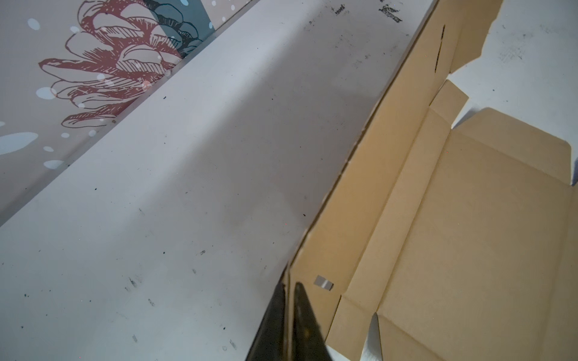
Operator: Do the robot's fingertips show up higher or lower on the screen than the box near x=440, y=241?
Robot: Lower
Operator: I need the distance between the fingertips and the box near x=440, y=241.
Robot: About 26.3 centimeters
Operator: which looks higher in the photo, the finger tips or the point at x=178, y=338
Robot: The finger tips
